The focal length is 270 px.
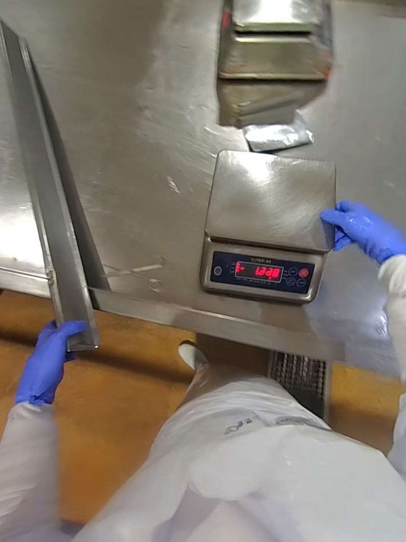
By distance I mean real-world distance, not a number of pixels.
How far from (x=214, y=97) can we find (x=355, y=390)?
128.0 centimetres

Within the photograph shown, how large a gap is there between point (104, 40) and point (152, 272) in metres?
0.753

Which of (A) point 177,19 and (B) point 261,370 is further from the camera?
(B) point 261,370

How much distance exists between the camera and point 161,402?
1150mm

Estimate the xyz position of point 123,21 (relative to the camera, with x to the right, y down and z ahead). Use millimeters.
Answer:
(-236, -739, 837)

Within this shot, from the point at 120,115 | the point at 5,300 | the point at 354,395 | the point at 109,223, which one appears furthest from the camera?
the point at 5,300

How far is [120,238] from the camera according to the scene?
1.947 ft

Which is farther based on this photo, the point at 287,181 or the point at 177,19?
the point at 177,19

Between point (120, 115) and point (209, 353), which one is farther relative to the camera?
point (209, 353)

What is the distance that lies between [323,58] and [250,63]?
0.174 metres

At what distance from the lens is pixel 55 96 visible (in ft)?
2.458

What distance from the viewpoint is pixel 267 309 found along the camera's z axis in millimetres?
538

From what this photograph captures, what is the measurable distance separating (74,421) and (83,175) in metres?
1.066

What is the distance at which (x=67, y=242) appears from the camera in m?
0.528

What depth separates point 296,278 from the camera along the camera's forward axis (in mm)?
495

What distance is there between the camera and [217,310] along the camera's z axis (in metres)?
0.527

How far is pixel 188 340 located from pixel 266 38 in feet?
3.615

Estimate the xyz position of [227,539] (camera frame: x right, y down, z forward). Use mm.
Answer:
(14, 156, 147)

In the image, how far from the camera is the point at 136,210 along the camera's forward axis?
2.041 feet

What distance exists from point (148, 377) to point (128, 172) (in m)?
0.919

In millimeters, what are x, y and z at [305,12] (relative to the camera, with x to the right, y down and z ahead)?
(229, -573, 633)

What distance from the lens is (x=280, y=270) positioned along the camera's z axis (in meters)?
0.496

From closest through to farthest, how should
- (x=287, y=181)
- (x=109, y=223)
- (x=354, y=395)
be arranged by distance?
(x=287, y=181), (x=109, y=223), (x=354, y=395)
